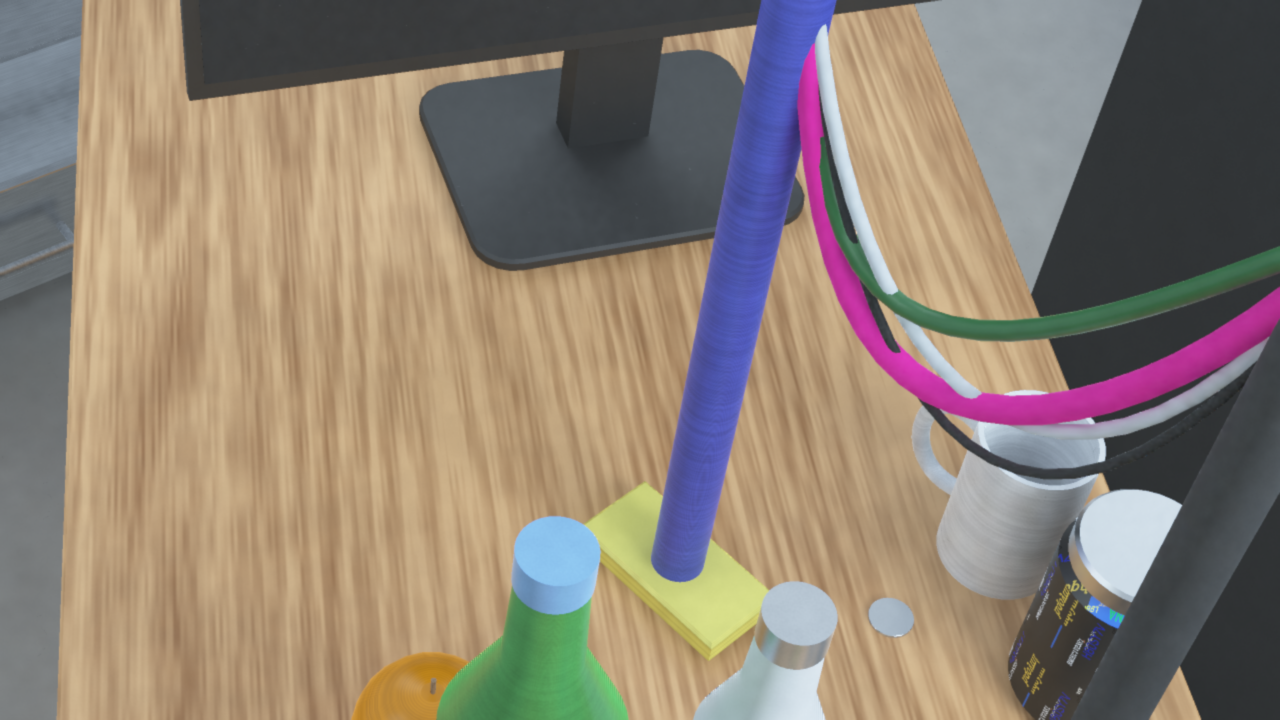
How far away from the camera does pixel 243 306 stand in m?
1.148

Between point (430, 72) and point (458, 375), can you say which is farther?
point (430, 72)

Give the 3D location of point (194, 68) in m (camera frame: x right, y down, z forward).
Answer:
(-0.249, -0.163, 1.097)

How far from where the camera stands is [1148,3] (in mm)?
1847

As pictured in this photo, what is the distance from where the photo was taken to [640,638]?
3.360 ft

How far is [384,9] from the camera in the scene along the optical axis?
3.643 feet

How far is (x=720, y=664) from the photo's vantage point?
1.019m

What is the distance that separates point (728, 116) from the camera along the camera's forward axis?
4.249ft

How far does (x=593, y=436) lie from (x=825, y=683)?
198mm

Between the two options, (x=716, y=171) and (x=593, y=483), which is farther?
(x=716, y=171)

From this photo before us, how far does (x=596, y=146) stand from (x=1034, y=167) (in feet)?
4.046

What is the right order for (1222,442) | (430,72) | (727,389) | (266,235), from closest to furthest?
(1222,442) < (727,389) < (266,235) < (430,72)

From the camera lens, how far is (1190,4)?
1765 millimetres

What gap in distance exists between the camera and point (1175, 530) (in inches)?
29.13

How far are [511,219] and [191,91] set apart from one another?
0.691ft

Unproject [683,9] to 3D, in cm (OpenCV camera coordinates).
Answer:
(2.6, -21.2, 118.7)

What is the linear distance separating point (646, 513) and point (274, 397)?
0.222m

